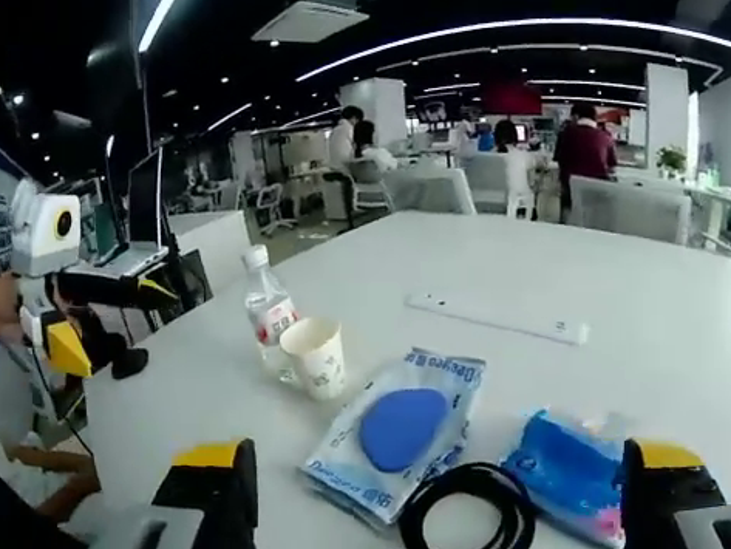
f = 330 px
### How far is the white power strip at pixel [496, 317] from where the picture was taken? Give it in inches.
19.9

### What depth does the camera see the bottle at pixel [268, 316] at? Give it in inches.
15.6

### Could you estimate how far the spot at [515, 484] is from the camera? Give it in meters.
0.214

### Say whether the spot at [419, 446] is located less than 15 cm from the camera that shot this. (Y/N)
N

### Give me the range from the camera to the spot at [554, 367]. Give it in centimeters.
37.1

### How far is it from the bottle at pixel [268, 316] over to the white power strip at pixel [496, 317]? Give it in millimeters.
357

